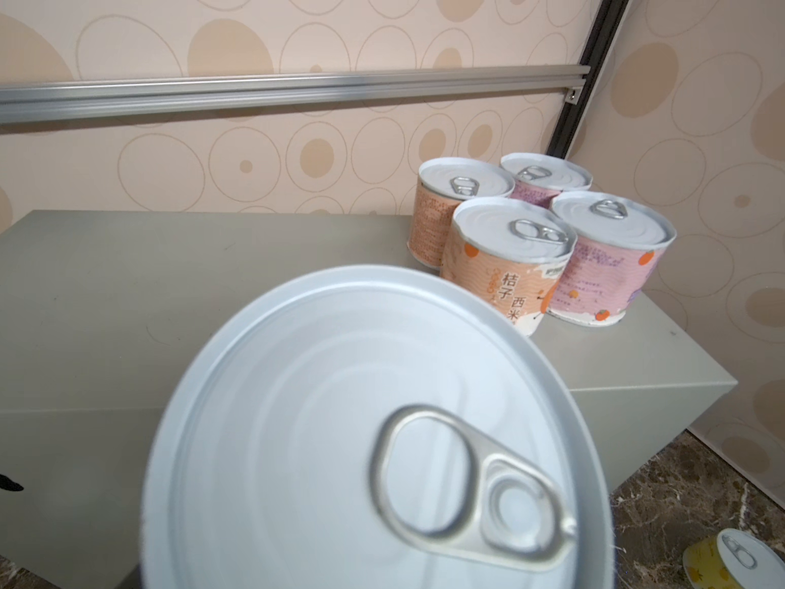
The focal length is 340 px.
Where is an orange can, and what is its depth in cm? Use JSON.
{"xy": [510, 243], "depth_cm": 20.1}
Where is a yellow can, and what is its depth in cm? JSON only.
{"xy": [740, 578], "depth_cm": 38.8}
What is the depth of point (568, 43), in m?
0.624
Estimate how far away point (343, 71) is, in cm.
48.7
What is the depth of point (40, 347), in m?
0.204
